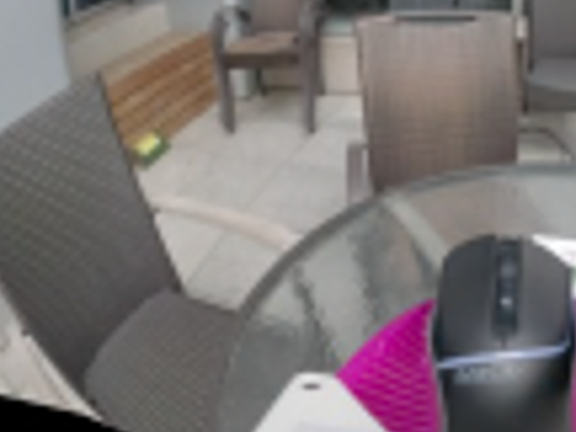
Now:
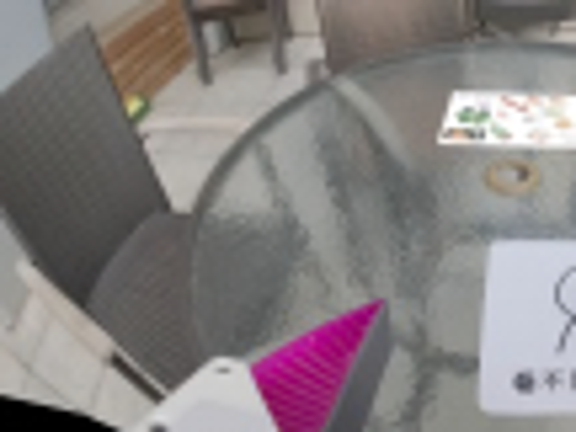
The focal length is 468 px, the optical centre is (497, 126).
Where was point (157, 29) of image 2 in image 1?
[182, 65]
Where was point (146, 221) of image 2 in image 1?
[153, 299]
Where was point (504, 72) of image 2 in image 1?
out of view
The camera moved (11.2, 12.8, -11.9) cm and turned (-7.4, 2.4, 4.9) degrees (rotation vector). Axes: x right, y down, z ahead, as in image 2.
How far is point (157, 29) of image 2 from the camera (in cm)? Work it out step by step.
Match in image 1: (182, 65)
Lens distortion: too large to triangulate
Depth by eye ≈ 248.7 cm
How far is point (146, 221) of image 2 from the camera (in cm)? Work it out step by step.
Match in image 1: (153, 299)
Lens distortion: too large to triangulate
Depth by eye ≈ 98.7 cm
